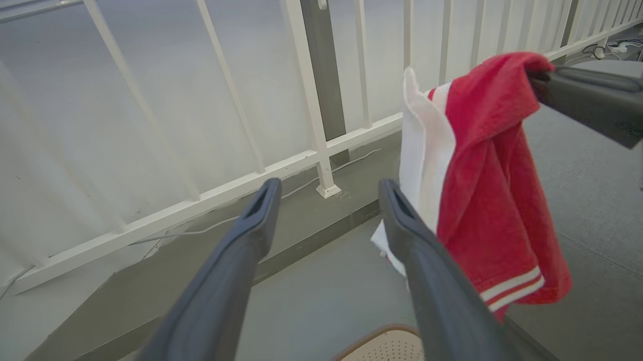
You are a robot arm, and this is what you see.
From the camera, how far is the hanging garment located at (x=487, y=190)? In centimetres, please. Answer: About 16.2 cm
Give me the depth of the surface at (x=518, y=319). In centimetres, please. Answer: About 44.3 cm
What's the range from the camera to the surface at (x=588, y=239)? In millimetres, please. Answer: About 331 mm
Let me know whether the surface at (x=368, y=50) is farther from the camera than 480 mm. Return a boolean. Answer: True
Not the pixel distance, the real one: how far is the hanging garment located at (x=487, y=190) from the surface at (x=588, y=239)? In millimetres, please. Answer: About 333 mm
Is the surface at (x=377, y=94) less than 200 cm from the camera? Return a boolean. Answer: True
